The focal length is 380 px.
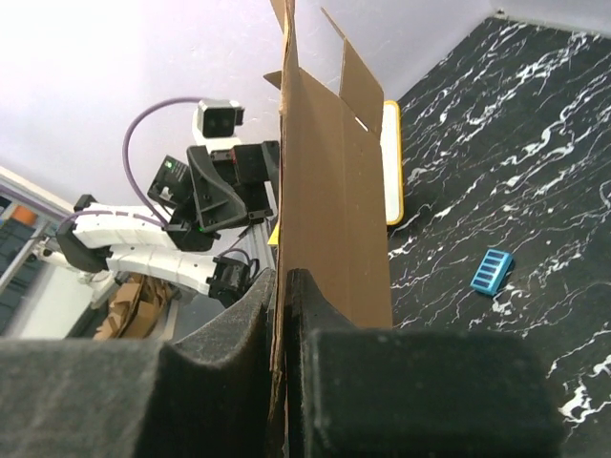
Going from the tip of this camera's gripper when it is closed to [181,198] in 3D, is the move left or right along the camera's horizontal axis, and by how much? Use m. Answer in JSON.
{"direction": "left", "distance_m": 0.160}

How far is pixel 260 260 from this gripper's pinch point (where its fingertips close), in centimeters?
78.7

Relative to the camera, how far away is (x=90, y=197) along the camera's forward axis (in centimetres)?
64.0

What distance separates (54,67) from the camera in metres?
0.738

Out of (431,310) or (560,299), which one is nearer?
(560,299)

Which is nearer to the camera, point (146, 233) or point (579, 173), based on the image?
point (579, 173)

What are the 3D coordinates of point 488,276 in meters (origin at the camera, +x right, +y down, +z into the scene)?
(0.236, 0.057, 0.484)

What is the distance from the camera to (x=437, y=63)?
0.862 metres

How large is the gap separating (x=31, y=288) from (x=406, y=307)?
2923 millimetres

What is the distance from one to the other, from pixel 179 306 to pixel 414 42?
36.79 inches

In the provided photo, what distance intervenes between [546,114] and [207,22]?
0.642m

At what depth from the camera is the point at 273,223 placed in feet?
3.241

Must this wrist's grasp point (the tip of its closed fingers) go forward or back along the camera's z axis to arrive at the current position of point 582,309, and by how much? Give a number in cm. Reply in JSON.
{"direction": "forward", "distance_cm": 25.4}

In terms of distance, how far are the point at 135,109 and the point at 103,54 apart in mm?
116

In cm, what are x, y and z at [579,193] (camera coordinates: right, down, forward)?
(34.9, -5.0, 47.5)

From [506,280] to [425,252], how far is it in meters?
0.137

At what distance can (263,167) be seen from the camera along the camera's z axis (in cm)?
47.6

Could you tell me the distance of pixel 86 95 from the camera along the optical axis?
30.67 inches

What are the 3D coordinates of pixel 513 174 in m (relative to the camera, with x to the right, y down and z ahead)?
(0.310, -0.088, 0.558)

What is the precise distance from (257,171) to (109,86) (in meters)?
0.520

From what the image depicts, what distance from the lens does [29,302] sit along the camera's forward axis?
2.517m

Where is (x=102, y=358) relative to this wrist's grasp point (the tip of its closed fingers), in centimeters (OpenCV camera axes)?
(-1.0, -0.6, -11.6)

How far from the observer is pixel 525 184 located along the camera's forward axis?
21.00 inches

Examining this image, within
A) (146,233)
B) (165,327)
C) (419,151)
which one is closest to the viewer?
(146,233)

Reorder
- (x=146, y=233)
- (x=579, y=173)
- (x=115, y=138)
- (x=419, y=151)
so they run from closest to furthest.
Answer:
(x=579, y=173)
(x=146, y=233)
(x=419, y=151)
(x=115, y=138)

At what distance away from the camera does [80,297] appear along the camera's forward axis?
9.124 ft
